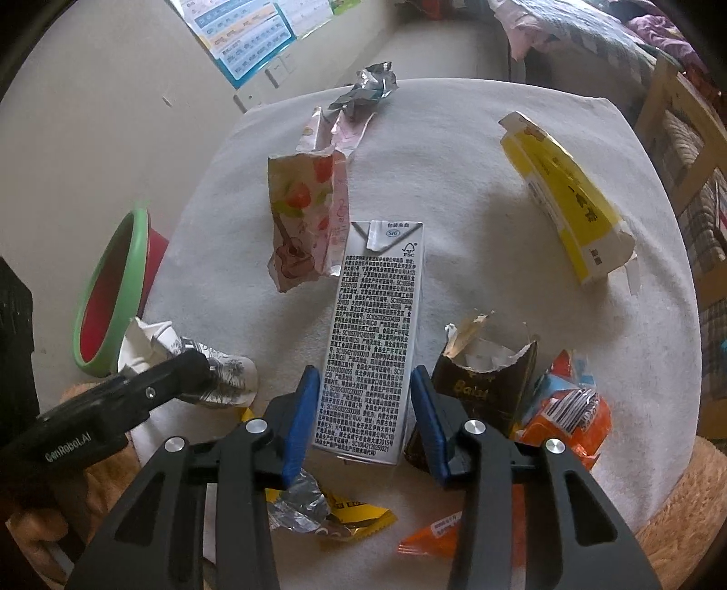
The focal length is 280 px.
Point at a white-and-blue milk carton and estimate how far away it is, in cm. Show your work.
Position in the image: (372, 336)
Edge pixels: (329, 334), (415, 345)
Span in the image = sqrt((415 - 329)^2 + (345 - 334)^2) = 87 px
Real span: about 3.7 cm
Distance = focal length * real span / span in the image = 280 * 3.7 / 87 = 11.9 cm
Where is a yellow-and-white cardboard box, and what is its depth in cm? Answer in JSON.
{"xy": [572, 199], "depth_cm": 12.0}
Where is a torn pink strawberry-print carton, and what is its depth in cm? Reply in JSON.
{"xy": [304, 222], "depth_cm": 13.1}
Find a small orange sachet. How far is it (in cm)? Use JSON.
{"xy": [431, 535], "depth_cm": 10.4}
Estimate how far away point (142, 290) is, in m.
0.237
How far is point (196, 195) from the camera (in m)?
0.284
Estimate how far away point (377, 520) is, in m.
0.122
